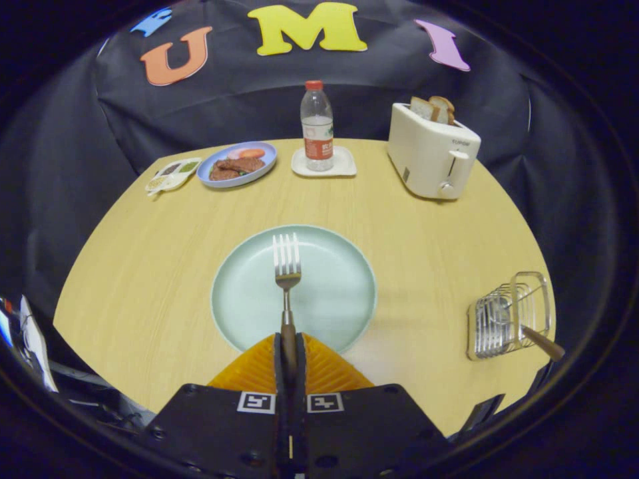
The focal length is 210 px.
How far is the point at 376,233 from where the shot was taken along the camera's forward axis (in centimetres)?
34.2

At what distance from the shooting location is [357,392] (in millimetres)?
64

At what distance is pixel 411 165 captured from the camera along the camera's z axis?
0.36 meters

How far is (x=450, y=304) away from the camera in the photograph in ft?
0.82

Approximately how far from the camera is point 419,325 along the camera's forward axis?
23.4 cm

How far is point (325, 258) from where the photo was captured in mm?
302

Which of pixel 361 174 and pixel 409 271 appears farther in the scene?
pixel 361 174

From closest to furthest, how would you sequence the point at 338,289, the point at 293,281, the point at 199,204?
the point at 293,281
the point at 338,289
the point at 199,204

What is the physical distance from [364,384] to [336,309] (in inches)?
6.94

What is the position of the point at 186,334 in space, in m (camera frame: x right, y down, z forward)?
(-0.178, 0.150, 0.223)

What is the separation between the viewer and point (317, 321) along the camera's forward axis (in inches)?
9.51

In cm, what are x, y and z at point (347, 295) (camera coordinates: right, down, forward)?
(3.6, 8.1, 26.4)

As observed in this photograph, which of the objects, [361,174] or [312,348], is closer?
[312,348]

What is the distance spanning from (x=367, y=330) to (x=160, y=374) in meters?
0.30

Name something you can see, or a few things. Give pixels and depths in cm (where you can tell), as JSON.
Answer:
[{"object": "pale green plate", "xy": [248, 293], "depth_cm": 26.7}, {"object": "water bottle", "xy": [317, 126]}, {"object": "wire cutlery holder", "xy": [506, 314]}, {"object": "white toaster", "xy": [431, 154], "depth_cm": 30.5}, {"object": "metal fork", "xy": [286, 261], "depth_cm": 21.2}, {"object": "spoon", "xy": [540, 342]}]

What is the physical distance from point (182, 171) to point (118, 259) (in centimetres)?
33.1

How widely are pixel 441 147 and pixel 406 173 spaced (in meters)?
0.11

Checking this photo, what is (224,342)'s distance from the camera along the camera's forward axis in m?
0.22
